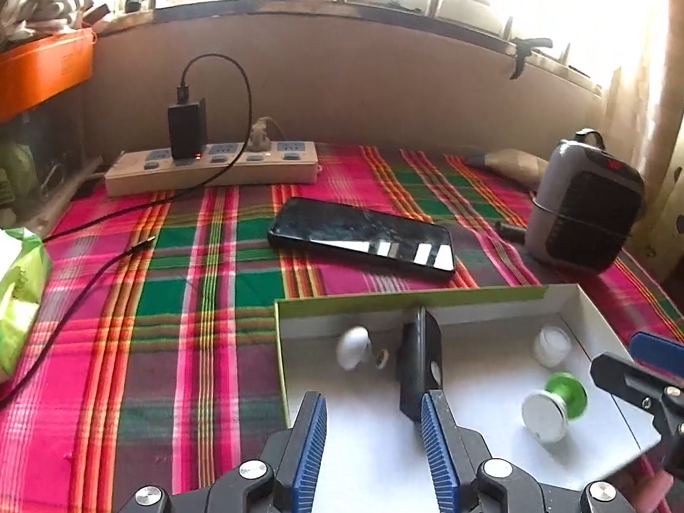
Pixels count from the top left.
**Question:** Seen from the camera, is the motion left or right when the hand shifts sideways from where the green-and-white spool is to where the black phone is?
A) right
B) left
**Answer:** B

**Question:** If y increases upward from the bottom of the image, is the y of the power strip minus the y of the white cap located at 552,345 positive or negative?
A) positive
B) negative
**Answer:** A

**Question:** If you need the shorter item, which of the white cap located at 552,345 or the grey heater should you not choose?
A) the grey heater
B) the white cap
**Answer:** A

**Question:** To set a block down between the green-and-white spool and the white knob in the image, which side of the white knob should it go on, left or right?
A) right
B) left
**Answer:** A

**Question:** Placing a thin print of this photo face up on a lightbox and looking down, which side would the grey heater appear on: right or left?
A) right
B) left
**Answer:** A

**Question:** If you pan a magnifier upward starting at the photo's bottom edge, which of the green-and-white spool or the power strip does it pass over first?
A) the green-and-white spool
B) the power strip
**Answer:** A

